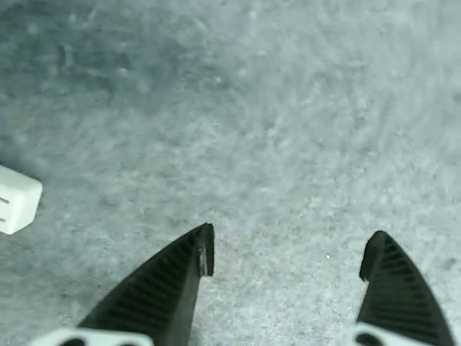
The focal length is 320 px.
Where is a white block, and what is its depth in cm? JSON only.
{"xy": [16, 200], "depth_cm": 17.6}
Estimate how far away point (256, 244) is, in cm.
20.8
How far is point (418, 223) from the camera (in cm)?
20.9
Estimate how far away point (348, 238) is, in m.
0.210
